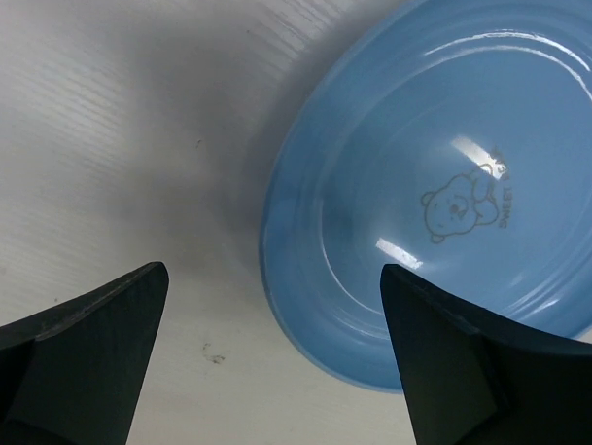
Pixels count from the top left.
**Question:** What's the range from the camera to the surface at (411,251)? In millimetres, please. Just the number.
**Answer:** 191

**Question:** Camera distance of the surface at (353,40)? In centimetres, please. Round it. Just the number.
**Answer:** 14

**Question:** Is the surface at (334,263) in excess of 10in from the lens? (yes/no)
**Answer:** no

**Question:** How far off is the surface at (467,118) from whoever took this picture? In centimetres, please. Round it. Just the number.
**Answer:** 16

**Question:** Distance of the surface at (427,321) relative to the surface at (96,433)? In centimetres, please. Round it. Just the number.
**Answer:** 9

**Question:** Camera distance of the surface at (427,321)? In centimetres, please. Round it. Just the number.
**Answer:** 10

